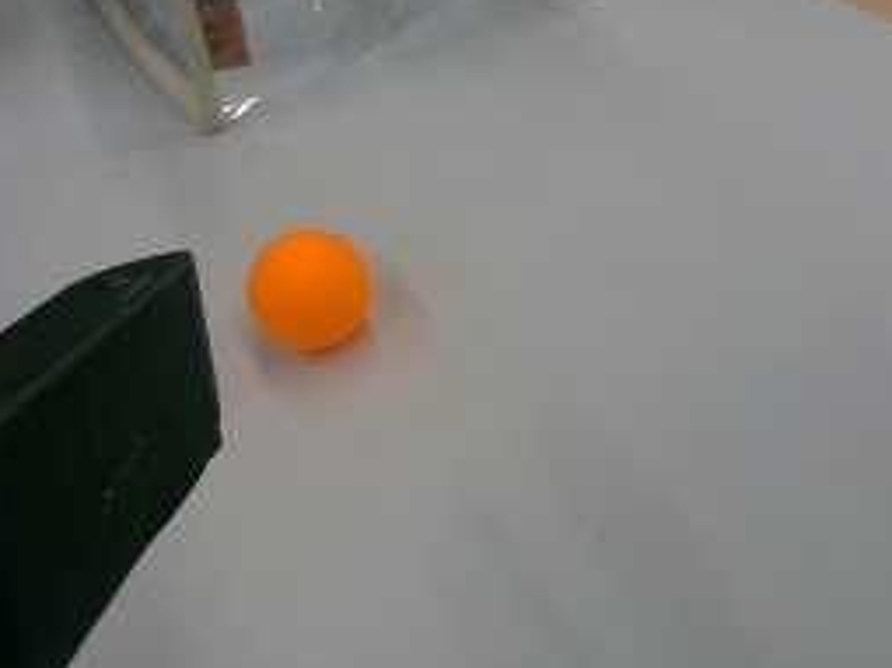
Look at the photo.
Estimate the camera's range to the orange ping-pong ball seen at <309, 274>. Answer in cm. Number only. 23.7
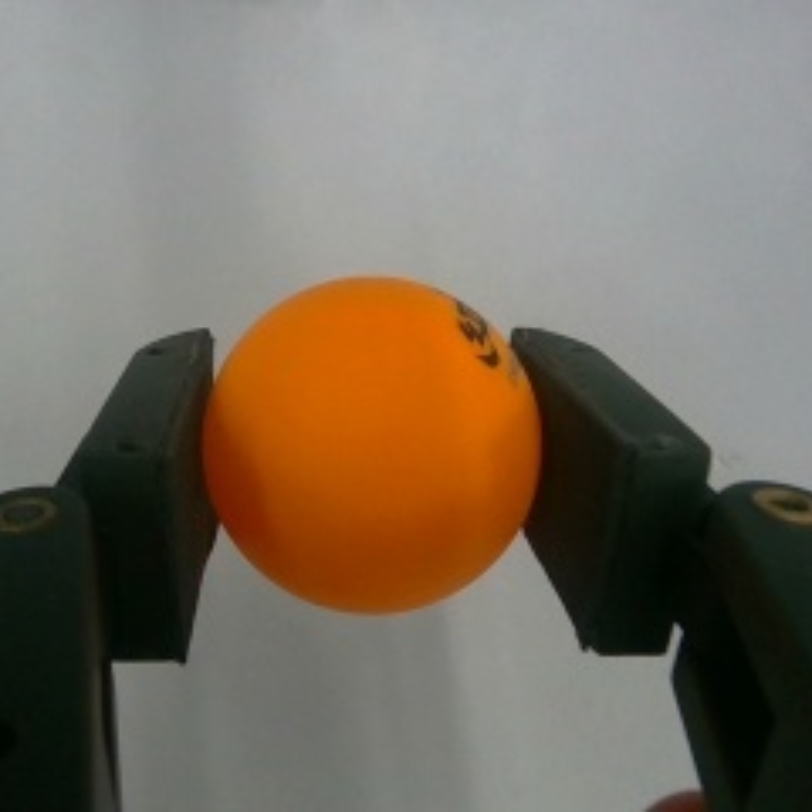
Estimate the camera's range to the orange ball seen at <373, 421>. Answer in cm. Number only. 8.1
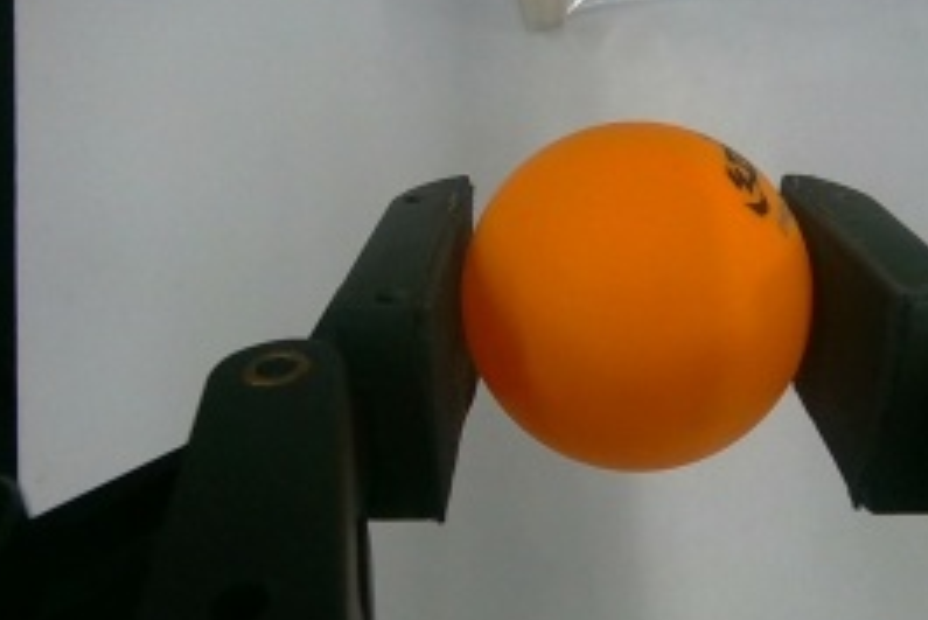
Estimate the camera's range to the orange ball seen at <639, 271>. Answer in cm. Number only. 8.1
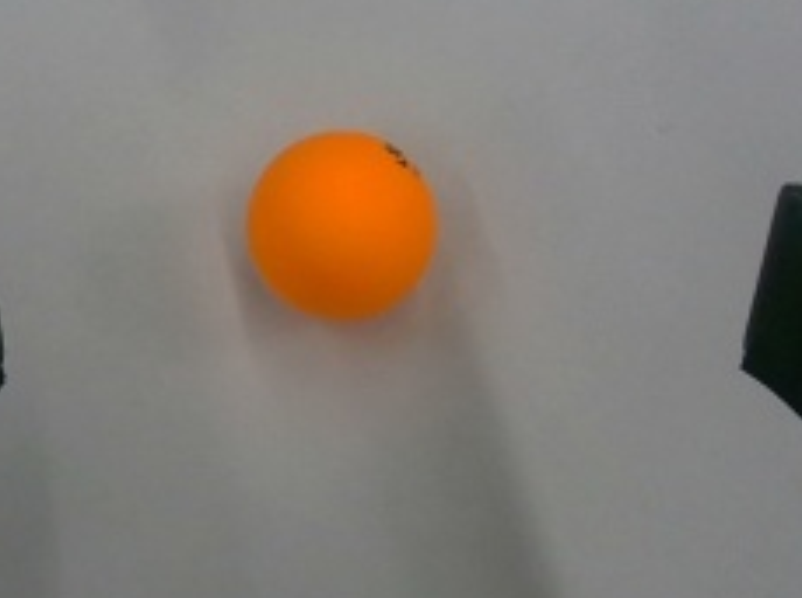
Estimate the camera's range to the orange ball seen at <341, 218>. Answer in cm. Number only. 14.6
